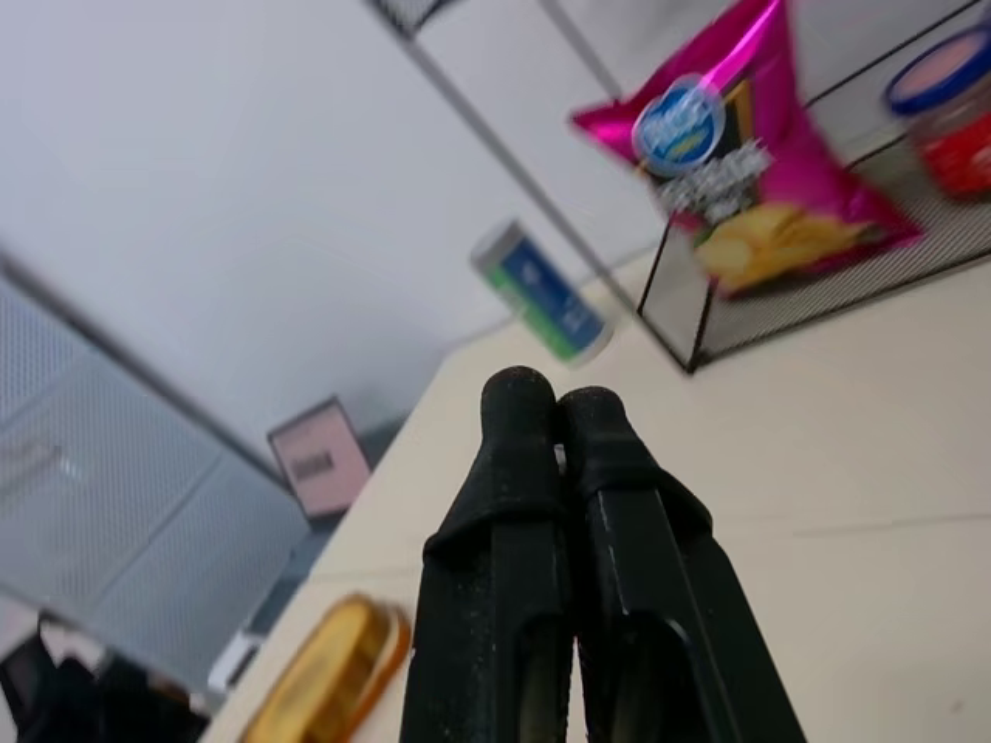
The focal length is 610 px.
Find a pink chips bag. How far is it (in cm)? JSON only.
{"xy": [717, 127], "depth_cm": 34.6}
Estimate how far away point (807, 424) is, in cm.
33.1
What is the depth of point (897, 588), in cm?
23.9
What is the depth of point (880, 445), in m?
0.290
